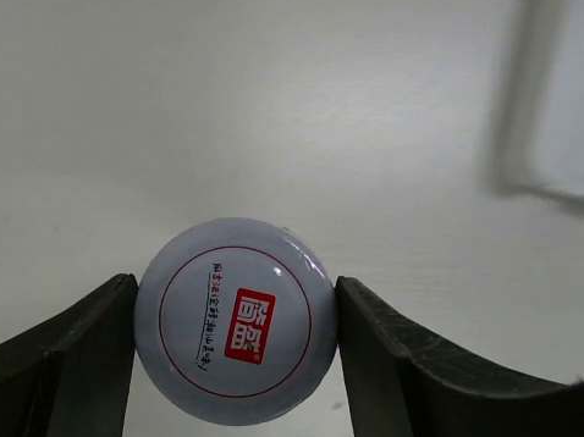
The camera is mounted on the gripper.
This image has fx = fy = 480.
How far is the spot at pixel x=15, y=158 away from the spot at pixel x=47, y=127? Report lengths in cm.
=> 2.8 centimetres
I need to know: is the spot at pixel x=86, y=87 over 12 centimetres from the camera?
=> Yes
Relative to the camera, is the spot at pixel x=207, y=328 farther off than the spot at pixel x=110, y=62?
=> No
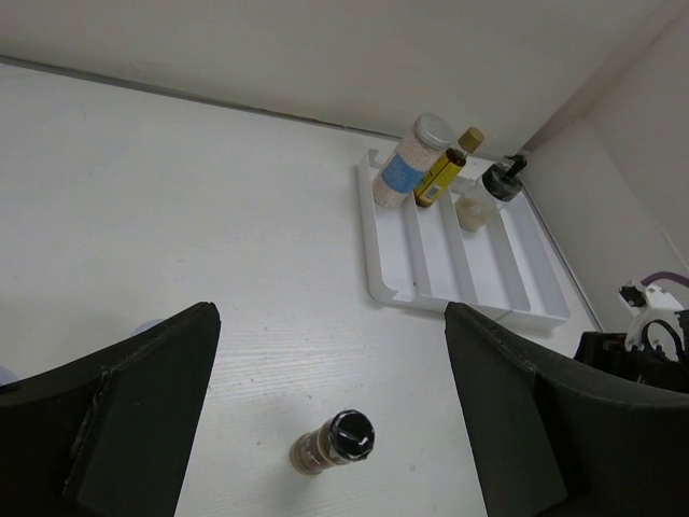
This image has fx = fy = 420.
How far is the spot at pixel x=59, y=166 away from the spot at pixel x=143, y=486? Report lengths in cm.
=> 49.1 centimetres
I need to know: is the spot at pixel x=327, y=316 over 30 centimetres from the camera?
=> Yes
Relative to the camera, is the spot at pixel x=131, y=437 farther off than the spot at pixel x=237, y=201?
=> No
